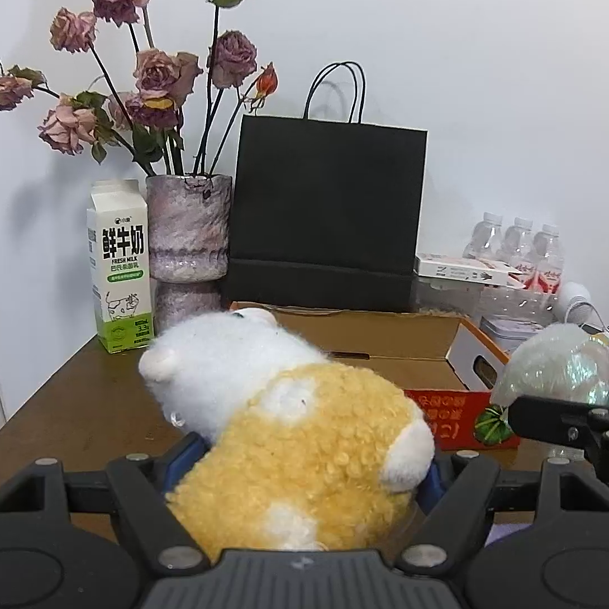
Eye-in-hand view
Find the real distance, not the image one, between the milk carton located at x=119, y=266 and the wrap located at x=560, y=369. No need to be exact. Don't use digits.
Fifty-one centimetres
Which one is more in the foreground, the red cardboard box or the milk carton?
The milk carton
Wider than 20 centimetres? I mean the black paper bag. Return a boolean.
True
